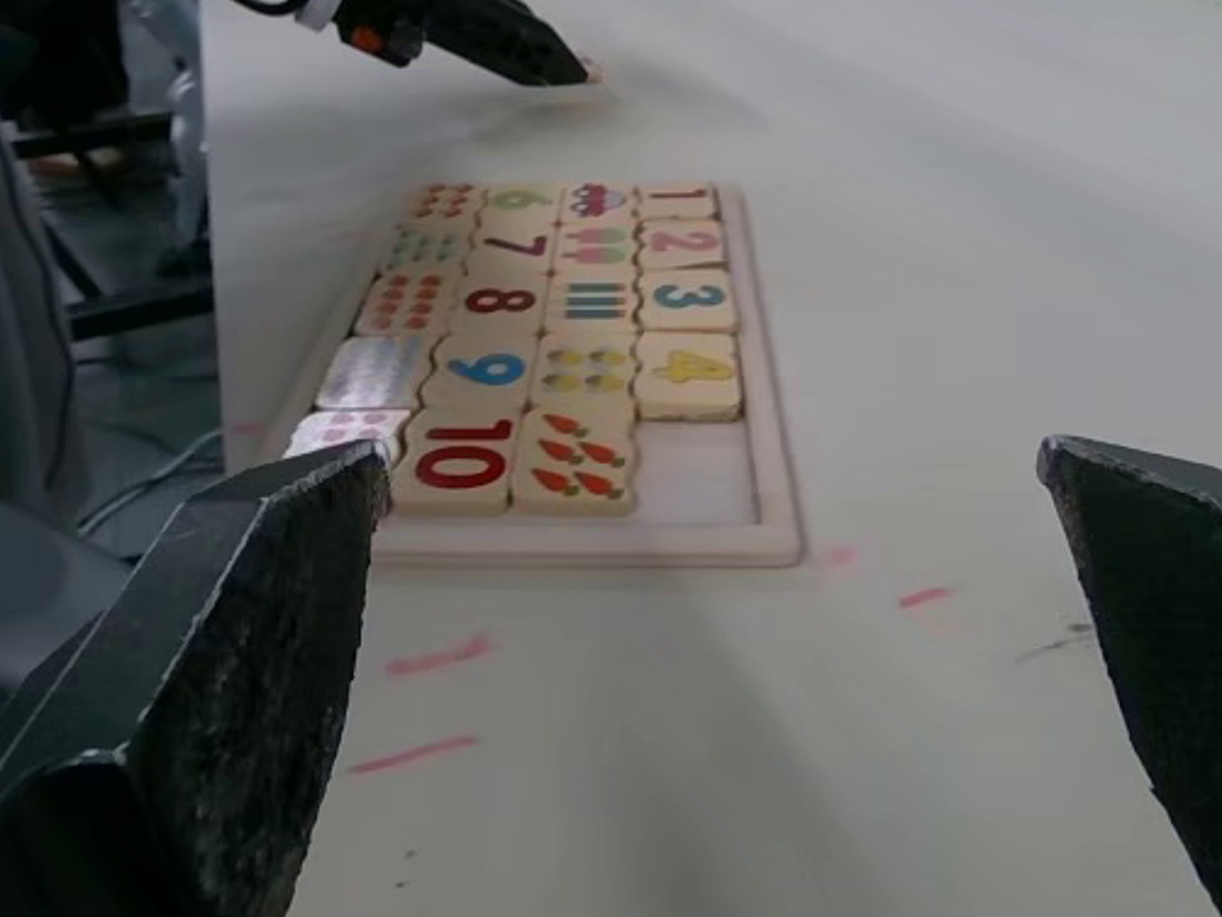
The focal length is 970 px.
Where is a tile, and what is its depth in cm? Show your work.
Position in the image: (686, 379)
Opposite edges: (640, 375), (740, 379)
Span in pixels = √((740 − 640)² + (379 − 375)²) = 100 px
Physical span ≈ 2.7 cm
Depth = focal length × physical span ÷ span in pixels = 970 × 2.7 ÷ 100 = 26.2 cm
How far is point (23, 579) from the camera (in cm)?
41.4
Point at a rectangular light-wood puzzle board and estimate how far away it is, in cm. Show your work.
Position in the image: (552, 352)
Opposite edges: (301, 375), (774, 375)
Span in pixels = 774 − 301 = 473 px
Physical span ≈ 13.4 cm
Depth = focal length × physical span ÷ span in pixels = 970 × 13.4 ÷ 473 = 27.5 cm
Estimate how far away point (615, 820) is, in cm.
16.3
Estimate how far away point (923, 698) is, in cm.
18.4
